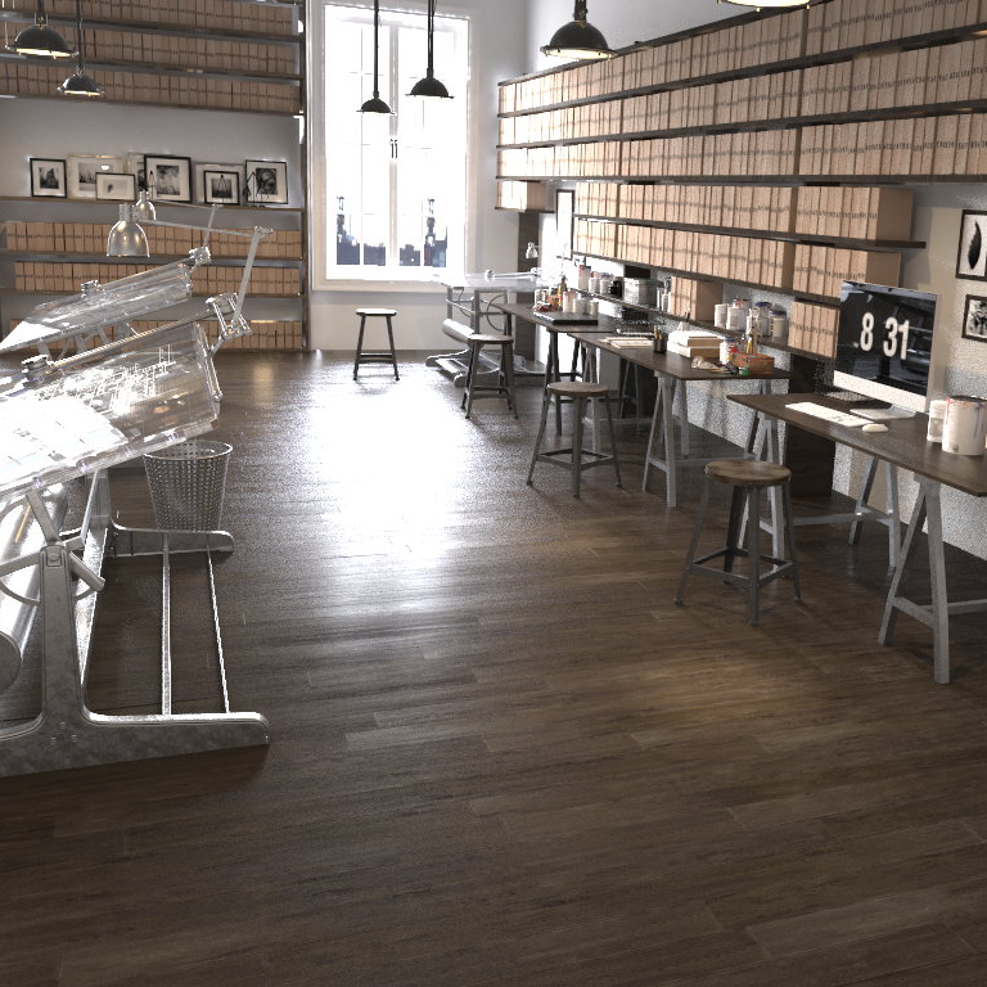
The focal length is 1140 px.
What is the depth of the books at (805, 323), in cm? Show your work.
Edge pixels: (806, 303), (801, 349)
Real span ≈ 22.8 cm
Span in pixels = √((806 − 801)² + (349 − 303)²) = 46 px
Distance = focal length × real span ÷ span in pixels = 1140 × 22.8 ÷ 46 = 565.0 cm
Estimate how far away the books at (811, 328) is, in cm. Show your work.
Edge pixels: (817, 304), (809, 351)
Real span ≈ 23.2 cm
Span in pixels = √((817 − 809)² + (351 − 304)²) = 48 px
Distance = focal length × real span ÷ span in pixels = 1140 × 23.2 ÷ 48 = 551.0 cm
